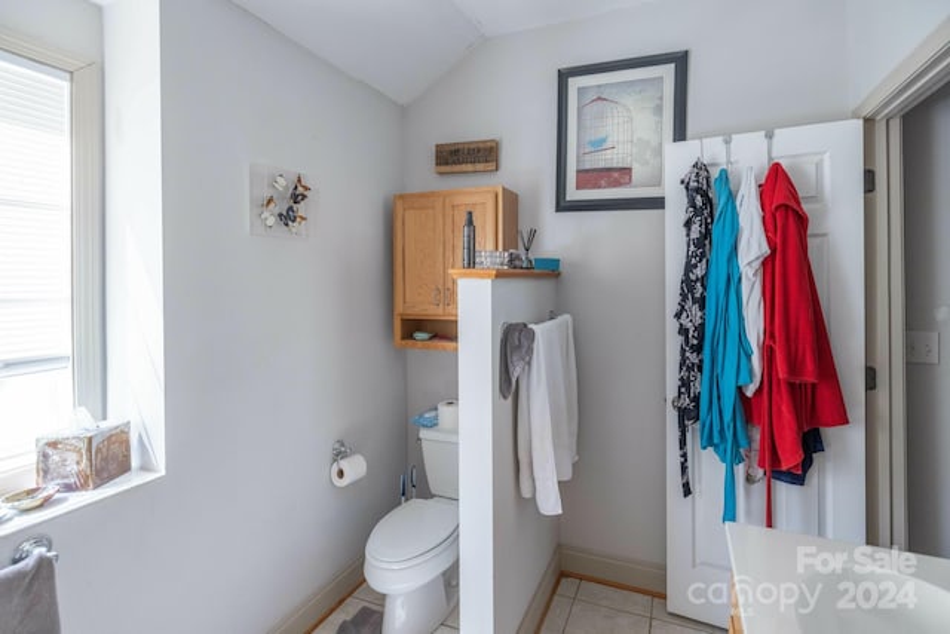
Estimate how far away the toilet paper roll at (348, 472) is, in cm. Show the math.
Opposite edges: (330, 477), (367, 464)
True size ~ 17.2 cm
Size in the image = sqrt((367 - 330)**2 + (477 - 464)**2) = 39 px
Focal length ~ 470 px
Depth = focal length * true size / size in the image = 470 * 17.2 / 39 = 207.3 cm
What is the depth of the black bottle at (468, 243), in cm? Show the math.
Opposite edges: (468, 210), (468, 268)
True size ~ 21.9 cm
Size in the image = 268 - 210 = 58 px
Depth = focal length * true size / size in the image = 470 * 21.9 / 58 = 177.5 cm
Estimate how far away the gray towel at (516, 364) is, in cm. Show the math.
Opposite edges: (518, 322), (509, 398)
True size ~ 26.2 cm
Size in the image = sqrt((518 - 509)**2 + (398 - 322)**2) = 77 px
Depth = focal length * true size / size in the image = 470 * 26.2 / 77 = 159.9 cm
